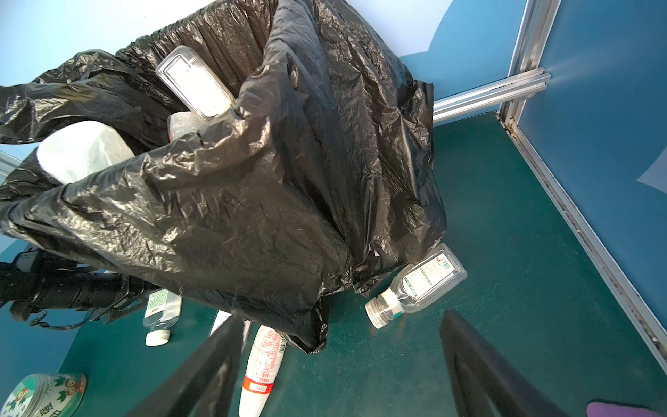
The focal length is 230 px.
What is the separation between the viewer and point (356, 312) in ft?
1.37

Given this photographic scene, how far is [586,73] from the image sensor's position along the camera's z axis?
0.35 metres

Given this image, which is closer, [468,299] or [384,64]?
[384,64]

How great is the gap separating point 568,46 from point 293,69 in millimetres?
464

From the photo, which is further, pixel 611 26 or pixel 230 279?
pixel 611 26

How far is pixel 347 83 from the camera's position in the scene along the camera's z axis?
288 millimetres

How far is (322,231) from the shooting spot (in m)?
0.23

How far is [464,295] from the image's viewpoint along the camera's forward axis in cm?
37.8

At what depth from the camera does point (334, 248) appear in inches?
9.77

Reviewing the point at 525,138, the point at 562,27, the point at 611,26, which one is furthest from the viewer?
the point at 525,138

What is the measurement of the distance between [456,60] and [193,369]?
0.56m

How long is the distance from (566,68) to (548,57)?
46 mm

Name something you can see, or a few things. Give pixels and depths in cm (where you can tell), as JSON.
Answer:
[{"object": "uncapped clear bottle", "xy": [419, 285]}, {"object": "bin", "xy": [288, 181], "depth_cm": 17.5}]

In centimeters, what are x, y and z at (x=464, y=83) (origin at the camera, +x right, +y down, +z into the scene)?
(27.6, -21.9, 49.6)

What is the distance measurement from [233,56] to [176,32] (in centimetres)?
8.2

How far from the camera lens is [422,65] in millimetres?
461

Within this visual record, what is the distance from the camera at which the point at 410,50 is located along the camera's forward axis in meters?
0.44

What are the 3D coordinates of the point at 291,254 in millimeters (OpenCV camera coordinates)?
(-43, 58, 240)
